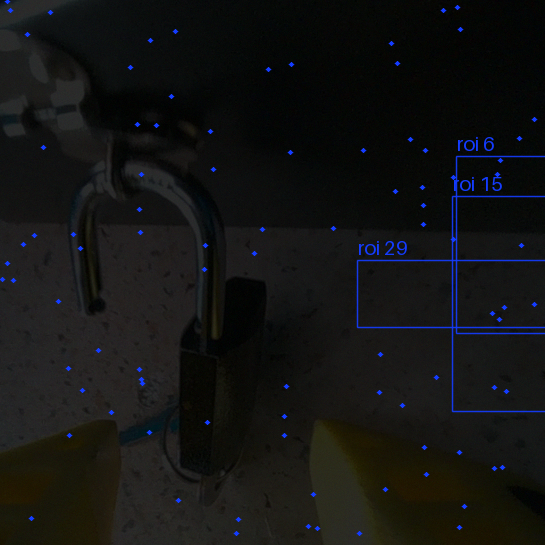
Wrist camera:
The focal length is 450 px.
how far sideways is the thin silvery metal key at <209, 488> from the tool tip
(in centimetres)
0.1 left
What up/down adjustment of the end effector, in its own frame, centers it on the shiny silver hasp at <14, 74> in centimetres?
7.1 up
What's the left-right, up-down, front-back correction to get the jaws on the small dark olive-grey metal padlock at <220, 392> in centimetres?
0.1 right; 1.5 up; 0.2 back
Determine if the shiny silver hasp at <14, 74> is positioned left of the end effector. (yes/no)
yes
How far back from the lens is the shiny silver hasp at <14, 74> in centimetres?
5.2
